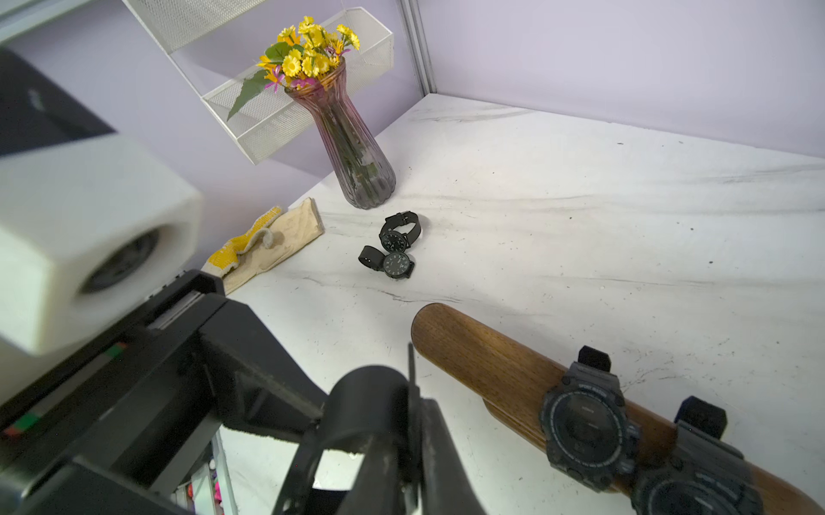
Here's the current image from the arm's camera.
To grasp the black watch at 591,433, the jaws have to slide right.
In the wrist camera image, the vertical offset of the black watch at 591,433 from the gripper's pointing line is eight centimetres down.
I need to move sideways to line up with the brown wooden stand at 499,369, and the move is seven centimetres right.
The remaining forward travel before the fingers are even with the black watch at 591,433 is five centimetres.
Moving straight along its axis, the tool tip reaches the level of the brown wooden stand after ten centimetres.
